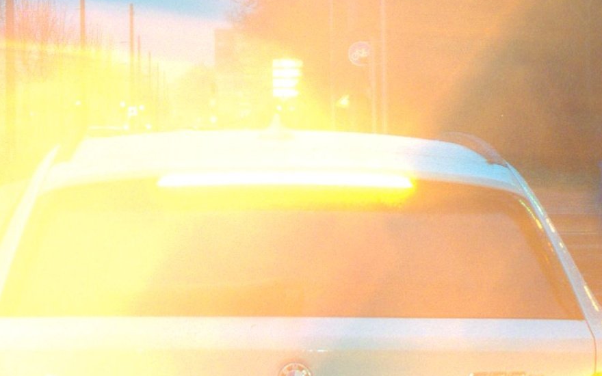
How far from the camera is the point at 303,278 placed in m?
4.91

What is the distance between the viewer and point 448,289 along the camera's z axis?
4932 mm

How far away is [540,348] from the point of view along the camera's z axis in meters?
4.95

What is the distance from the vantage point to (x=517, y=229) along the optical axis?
4.94 metres

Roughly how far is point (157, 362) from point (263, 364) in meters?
0.22

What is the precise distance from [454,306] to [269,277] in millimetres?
396

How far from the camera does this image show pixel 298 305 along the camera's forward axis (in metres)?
4.90

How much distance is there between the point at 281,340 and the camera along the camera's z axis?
16.1ft

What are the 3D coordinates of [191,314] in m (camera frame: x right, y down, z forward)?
(-0.23, 0.26, 4.90)

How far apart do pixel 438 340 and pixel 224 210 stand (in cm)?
52

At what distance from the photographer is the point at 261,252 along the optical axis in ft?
16.2

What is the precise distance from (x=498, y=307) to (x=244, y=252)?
1.78ft

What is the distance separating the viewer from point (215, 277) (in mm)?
4924

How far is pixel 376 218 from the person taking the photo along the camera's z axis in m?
4.92

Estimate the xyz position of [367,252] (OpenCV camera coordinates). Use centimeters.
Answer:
(14, 13, 492)

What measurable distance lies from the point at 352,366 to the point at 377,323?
0.36 ft

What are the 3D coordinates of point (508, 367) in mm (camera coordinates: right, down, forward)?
(432, 371, 4896)

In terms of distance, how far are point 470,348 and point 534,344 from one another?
131mm
